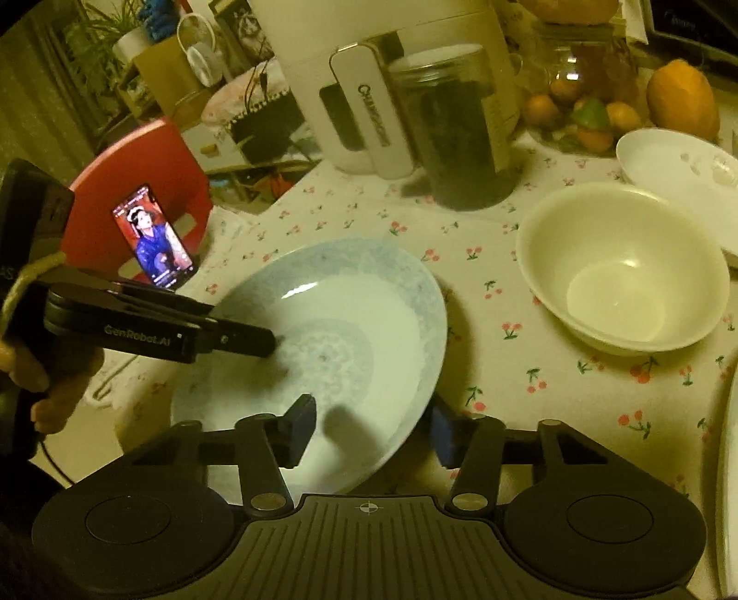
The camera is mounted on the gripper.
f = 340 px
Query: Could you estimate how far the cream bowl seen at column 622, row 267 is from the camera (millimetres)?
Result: Its depth is about 162mm.
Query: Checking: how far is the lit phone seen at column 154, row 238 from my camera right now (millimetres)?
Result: 417mm or so.
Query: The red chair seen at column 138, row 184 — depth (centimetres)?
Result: 41.7cm from the camera.
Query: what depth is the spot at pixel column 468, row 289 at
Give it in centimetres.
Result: It's roughly 20.1cm from the lens.
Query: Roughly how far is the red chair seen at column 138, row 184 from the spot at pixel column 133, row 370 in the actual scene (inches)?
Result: Somewhere around 12.6in.
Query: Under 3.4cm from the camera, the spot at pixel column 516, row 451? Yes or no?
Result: No.
